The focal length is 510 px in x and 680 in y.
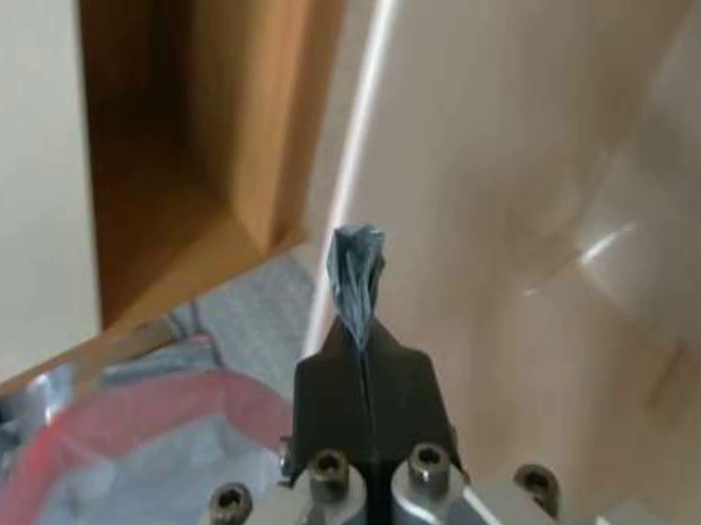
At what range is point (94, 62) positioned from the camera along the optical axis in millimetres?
666

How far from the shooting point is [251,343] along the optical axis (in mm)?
847

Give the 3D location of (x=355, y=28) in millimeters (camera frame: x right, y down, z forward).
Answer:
(4, -178, 531)

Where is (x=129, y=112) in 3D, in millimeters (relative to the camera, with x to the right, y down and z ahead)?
(-311, -158, 704)

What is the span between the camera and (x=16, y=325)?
419 mm

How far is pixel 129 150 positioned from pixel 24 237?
0.940 ft

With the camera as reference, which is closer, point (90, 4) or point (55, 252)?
point (55, 252)

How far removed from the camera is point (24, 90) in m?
0.34

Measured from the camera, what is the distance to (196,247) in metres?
0.59

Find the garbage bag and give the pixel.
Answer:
(130, 477)

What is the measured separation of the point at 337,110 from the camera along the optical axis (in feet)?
1.88

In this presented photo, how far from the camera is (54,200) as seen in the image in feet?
1.29

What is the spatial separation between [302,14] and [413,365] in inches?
16.51

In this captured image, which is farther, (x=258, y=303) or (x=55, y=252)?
(x=258, y=303)

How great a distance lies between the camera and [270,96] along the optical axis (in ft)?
1.80

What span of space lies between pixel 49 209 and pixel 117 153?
0.27 meters

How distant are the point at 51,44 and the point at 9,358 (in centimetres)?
22.2
